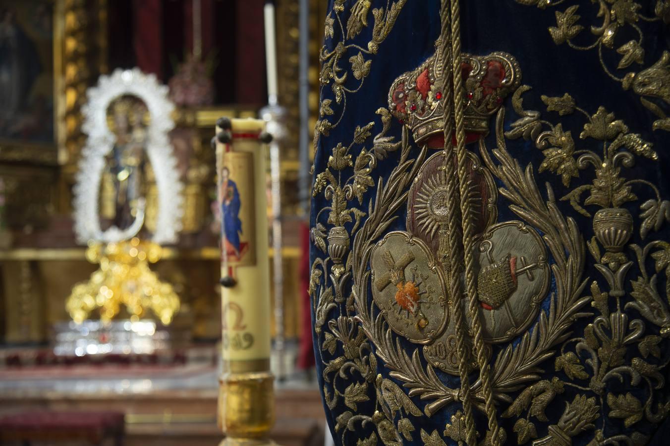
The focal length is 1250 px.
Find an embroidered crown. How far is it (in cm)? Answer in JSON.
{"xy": [431, 95], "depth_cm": 126.8}
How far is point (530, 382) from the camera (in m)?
1.236
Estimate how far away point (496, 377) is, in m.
1.242
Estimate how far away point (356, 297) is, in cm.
131.6
